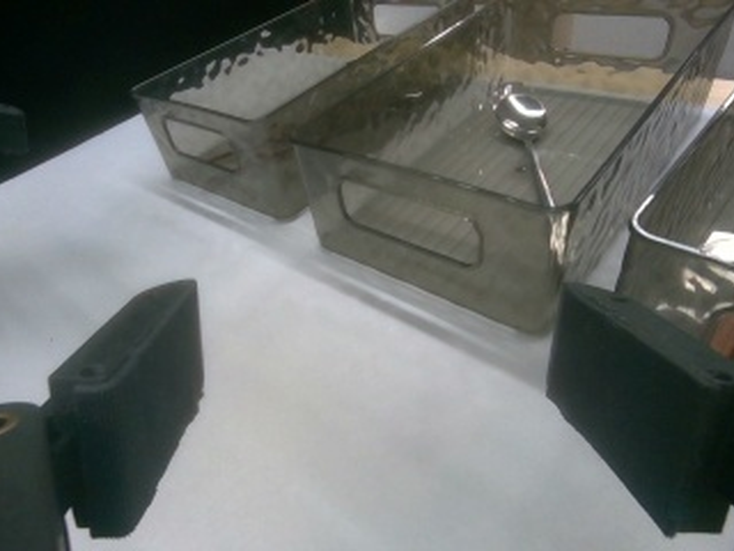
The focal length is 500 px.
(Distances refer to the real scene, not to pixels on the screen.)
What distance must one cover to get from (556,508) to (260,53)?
0.429 meters

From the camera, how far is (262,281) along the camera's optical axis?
302 millimetres

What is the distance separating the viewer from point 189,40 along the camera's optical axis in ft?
1.945

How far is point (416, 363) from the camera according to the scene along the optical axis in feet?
0.799

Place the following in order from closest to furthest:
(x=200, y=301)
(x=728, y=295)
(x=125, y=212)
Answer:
(x=728, y=295)
(x=200, y=301)
(x=125, y=212)

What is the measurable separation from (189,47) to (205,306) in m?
0.442

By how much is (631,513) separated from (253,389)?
0.164m

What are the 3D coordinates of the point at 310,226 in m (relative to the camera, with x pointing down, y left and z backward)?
(-0.033, 0.039, -0.337)

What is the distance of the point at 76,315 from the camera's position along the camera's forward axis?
0.300 metres

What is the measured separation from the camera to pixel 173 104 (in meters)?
0.334

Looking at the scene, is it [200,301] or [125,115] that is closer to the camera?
[200,301]

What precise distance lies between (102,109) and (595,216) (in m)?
0.550

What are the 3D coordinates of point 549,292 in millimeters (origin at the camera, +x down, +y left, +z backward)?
(8, -80, -226)

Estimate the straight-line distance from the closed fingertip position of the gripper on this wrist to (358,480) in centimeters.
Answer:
12.0

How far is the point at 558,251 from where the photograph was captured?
8.25 inches

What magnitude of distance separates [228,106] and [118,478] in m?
0.434

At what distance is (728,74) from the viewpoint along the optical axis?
36.8 centimetres

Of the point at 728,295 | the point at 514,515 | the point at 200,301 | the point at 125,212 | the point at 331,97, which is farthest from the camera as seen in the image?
the point at 125,212

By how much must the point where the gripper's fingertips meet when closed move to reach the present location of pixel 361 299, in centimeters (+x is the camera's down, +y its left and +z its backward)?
(0.7, 0.4, -16.8)

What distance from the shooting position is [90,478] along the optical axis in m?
0.062

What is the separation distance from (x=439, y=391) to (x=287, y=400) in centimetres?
7.1

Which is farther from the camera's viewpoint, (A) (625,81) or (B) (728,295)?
(A) (625,81)

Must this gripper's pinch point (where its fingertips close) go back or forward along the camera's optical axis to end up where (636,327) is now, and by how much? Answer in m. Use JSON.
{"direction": "back", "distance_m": 0.033}

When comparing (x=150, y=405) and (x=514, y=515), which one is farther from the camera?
(x=514, y=515)

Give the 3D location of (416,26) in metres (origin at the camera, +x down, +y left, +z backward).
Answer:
(-0.187, -0.036, -0.377)

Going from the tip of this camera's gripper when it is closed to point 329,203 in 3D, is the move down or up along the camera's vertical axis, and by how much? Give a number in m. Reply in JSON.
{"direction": "up", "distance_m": 0.047}

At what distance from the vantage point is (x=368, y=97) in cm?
31.2
